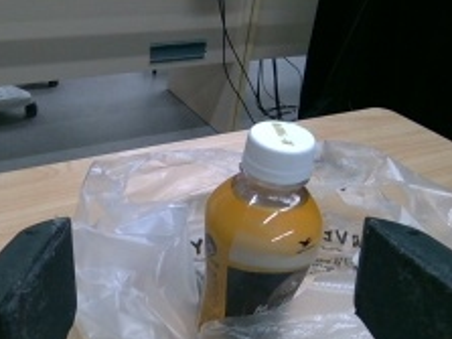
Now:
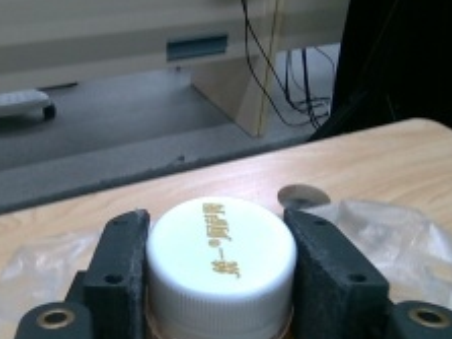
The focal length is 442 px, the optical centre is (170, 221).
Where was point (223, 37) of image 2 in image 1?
[202, 44]
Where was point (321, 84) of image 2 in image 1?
[289, 93]
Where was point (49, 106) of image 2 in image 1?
[31, 104]
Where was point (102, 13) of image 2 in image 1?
[91, 15]
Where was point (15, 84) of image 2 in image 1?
[5, 78]
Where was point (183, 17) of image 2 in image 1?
[166, 23]
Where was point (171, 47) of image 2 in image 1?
[153, 51]
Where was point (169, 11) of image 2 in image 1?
[153, 17]
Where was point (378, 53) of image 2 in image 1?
[341, 64]
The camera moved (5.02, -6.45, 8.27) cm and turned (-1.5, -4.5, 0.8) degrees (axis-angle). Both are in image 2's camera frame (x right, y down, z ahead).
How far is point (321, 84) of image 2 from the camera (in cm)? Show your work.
Same point in image 1: (289, 93)
Lens distortion: small
Without the rotation = (289, 93) rotated by (1.5, 4.5, -0.8) degrees = (326, 75)
Parallax in y = 75 - 84 = -9 px, too small to triangulate
Depth ≈ 178.5 cm
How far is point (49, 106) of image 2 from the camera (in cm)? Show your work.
Same point in image 1: (31, 104)
Lens distortion: small
Without the rotation = (31, 104) rotated by (1.5, 4.5, -0.8) degrees = (66, 96)
Parallax in x = 66 - 49 = 17 px
Pixels from centre = 66 - 170 = -104 px
Depth = (focal length * move right - pixels from centre * move ahead) / parallax = (442 * 5.02 - (-104) * 8.27) / 17 = (2218.84 - (-860.08)) / 17 = 3078.92 / 17 = 181.1 cm
